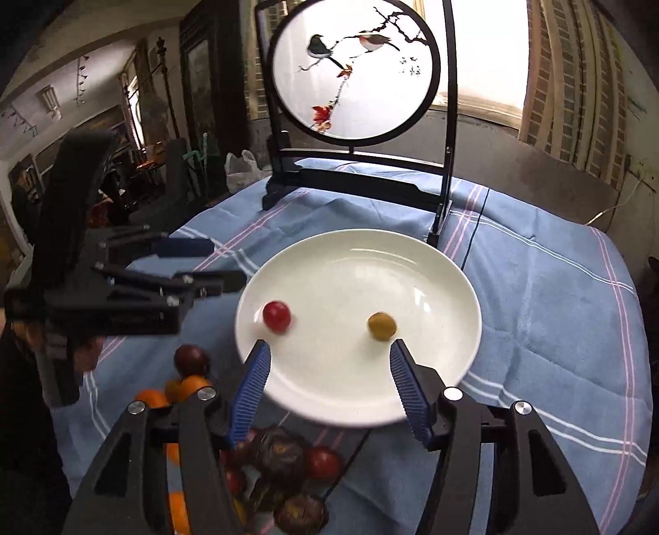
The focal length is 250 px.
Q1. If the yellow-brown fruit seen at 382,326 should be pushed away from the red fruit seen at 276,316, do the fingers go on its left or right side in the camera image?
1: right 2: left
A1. 2

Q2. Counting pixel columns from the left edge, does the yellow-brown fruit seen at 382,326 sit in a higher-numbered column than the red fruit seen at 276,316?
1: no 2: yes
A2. 2

